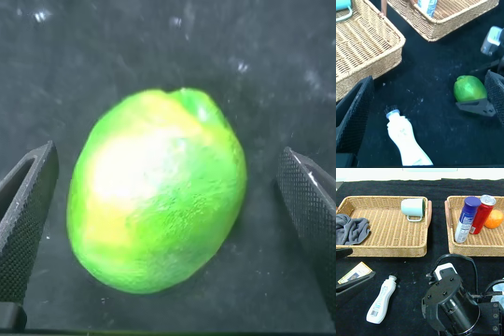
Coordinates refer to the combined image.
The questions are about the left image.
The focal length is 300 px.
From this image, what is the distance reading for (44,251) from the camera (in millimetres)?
148

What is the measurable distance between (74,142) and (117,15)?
0.202 ft

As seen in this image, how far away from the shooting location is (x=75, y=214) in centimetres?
9.8

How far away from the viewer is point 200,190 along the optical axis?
0.088 metres

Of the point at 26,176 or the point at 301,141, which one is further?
the point at 301,141

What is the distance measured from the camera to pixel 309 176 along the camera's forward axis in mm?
109

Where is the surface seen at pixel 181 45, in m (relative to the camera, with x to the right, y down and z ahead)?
(0.006, -0.056, 0.139)

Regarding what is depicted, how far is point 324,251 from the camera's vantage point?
0.318 ft

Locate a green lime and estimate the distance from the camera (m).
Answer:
(156, 215), 0.086 m

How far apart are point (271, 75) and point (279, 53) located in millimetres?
10

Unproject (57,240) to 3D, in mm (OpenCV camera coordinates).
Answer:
(-55, 36, 147)

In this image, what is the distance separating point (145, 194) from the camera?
0.085 meters

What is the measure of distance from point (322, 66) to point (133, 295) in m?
0.139

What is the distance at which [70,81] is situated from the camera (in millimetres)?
140

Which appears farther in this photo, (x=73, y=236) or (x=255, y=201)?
(x=255, y=201)

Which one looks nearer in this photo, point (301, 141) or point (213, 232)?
point (213, 232)

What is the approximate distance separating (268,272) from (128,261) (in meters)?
0.085

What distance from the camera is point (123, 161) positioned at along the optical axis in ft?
0.286
